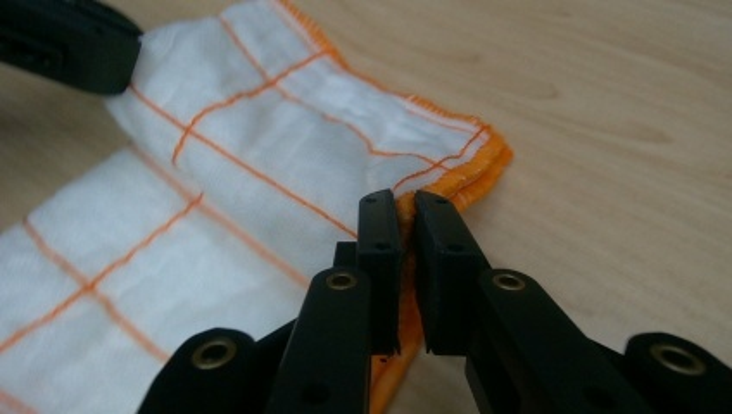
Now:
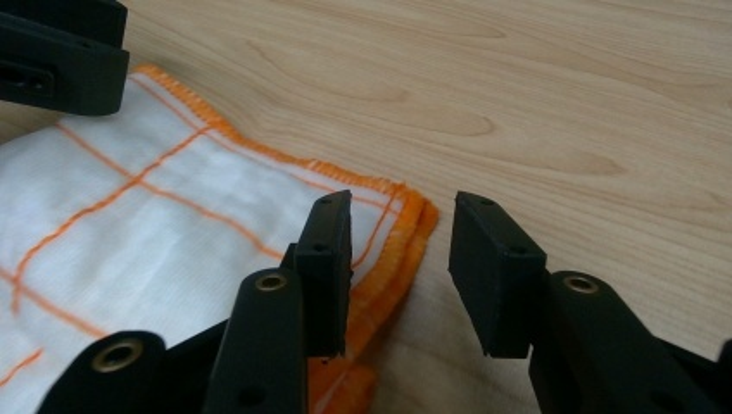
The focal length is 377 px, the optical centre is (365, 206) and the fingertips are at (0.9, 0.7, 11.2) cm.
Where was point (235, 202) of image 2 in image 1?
[351, 114]
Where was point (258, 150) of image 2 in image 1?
[363, 79]
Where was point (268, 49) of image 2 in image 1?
[352, 3]
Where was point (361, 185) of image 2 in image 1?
[454, 118]
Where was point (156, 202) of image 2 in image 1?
[289, 103]
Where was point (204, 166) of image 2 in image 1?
[322, 84]
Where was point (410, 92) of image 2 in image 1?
[482, 55]
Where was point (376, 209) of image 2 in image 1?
[467, 134]
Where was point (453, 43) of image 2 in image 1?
[522, 17]
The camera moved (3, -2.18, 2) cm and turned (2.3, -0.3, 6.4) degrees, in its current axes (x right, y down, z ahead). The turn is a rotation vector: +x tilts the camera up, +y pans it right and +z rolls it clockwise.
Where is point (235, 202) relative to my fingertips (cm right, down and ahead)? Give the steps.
Match in image 1: (351, 114)
Lens distortion: small
Without the rotation = (351, 114) rotated by (-2.3, 0.3, -6.4) degrees = (344, 132)
Shift in x = 344 − 235 = 109 px
Pixels from centre = 344 − 365 = -21 px
Depth = (focal length × move right − pixels from centre × move ahead) ÷ shift = (377 × 3 − (-21) × 2) ÷ 109 = (1131 − (-42)) ÷ 109 = 1173 ÷ 109 = 10.8 cm
Right of the camera = (x − centre x) × depth ÷ focal length = (235 − 365) × 10.8 ÷ 377 = -3.7 cm
Down from the camera = (y − centre y) × depth ÷ focal length = (202 − 206) × 10.8 ÷ 377 = -0.1 cm
Offset = (right, down, depth) − fingertips = (-3.7, -0.1, 10.8) − (0.9, 0.7, 11.2) = (-4.6, -0.8, -0.4) cm
Would closing now pinch that exact spot? maybe
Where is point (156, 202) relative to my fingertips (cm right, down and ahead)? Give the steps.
Match in image 1: (289, 103)
Lens distortion: small
Without the rotation = (289, 103) rotated by (-2.3, 0.3, -6.4) degrees = (282, 128)
Shift in x = 282 − 156 = 126 px
Pixels from centre = 282 − 365 = -83 px
Depth = (focal length × move right − pixels from centre × move ahead) ÷ shift = (377 × 3 − (-83) × 2) ÷ 126 = (1131 − (-166)) ÷ 126 = 1297 ÷ 126 = 10.3 cm
Right of the camera = (x − centre x) × depth ÷ focal length = (156 − 365) × 10.3 ÷ 377 = -5.7 cm
Down from the camera = (y − centre y) × depth ÷ focal length = (202 − 206) × 10.3 ÷ 377 = -0.1 cm
Offset = (right, down, depth) − fingertips = (-5.7, -0.1, 10.3) − (0.9, 0.7, 11.2) = (-6.6, -0.8, -0.9) cm
Would closing now pinch that exact spot? no
